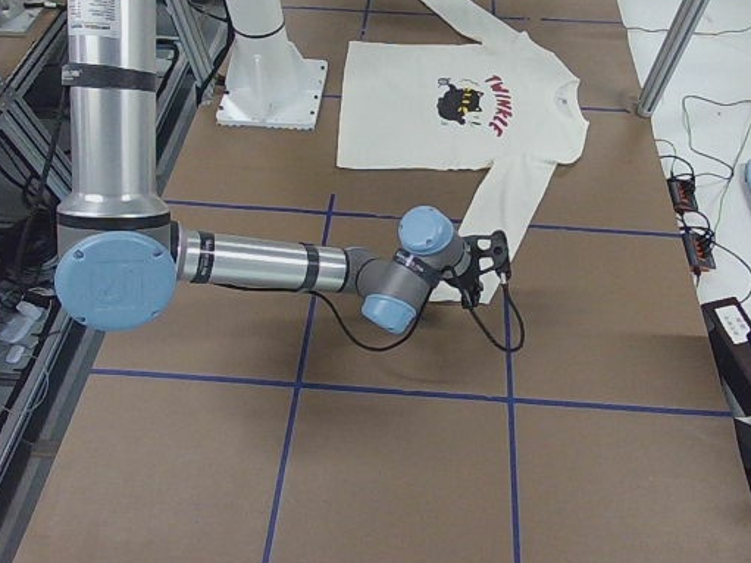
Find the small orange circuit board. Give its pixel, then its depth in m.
(681, 188), 1.381 m
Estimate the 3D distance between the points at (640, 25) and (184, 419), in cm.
181.6
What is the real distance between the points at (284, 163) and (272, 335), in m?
0.46
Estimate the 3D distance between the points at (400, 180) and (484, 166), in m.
0.21
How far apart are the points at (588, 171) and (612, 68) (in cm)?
41.9
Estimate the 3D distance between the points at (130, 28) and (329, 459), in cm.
73.5
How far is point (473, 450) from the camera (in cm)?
95.6
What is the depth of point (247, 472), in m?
0.94
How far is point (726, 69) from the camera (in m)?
1.72
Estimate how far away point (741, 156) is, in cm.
150.5
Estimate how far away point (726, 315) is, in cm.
114.9
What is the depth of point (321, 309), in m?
1.12
